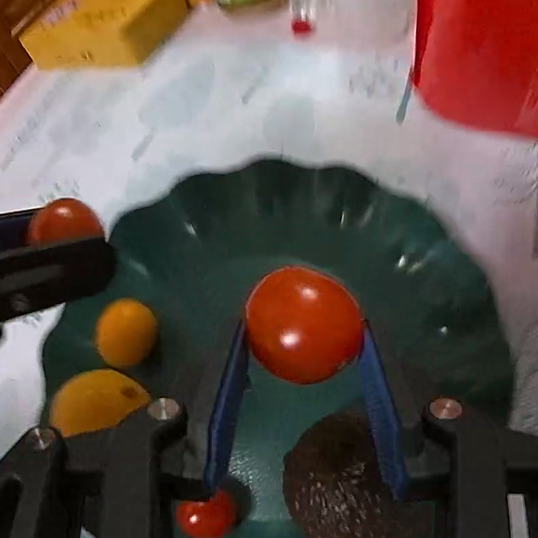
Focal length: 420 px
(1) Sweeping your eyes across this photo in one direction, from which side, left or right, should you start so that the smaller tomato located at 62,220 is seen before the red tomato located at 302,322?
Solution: Left
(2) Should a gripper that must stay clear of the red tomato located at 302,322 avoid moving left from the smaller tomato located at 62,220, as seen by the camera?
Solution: No
